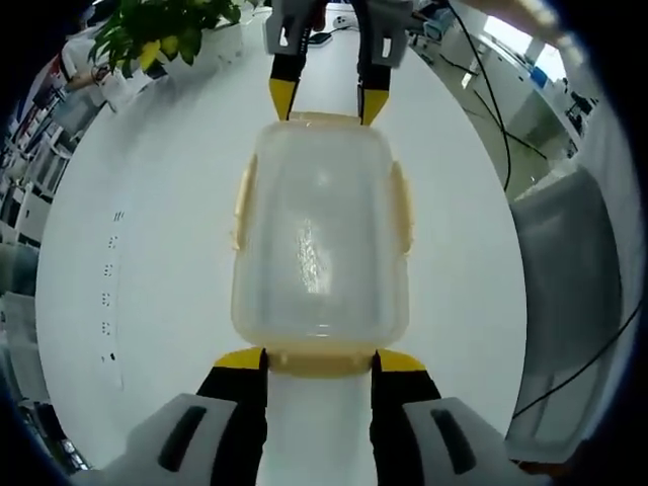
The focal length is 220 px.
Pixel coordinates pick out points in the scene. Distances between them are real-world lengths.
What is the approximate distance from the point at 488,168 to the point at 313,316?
13.42 inches

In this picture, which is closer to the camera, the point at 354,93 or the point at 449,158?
the point at 449,158

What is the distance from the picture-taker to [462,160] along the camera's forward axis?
242mm

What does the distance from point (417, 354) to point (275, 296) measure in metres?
0.149

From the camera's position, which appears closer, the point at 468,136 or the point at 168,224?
the point at 168,224

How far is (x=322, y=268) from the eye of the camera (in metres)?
0.164

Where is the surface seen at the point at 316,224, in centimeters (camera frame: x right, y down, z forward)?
(-0.2, -2.2, 17.5)

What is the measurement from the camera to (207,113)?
26.6 cm

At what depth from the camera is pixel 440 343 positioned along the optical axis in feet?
0.592

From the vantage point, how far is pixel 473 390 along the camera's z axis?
162 mm

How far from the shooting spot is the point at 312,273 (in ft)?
0.537

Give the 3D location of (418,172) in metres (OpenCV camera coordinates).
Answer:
(0.124, -0.098, 0.232)

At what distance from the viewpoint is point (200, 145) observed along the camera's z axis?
24.5 cm

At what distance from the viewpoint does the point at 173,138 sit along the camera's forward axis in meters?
0.254

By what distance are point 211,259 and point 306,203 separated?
0.115 metres

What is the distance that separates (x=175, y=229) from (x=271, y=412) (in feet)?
0.742

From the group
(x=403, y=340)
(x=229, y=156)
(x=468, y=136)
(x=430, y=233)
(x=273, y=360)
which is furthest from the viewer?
(x=468, y=136)

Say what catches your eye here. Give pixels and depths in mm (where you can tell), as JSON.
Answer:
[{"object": "round white bench", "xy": [152, 233], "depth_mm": 210}, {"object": "leafy green potted plant", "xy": [162, 30]}, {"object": "lidded container", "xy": [321, 248], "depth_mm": 169}, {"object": "grey translucent sheet", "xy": [577, 273]}]
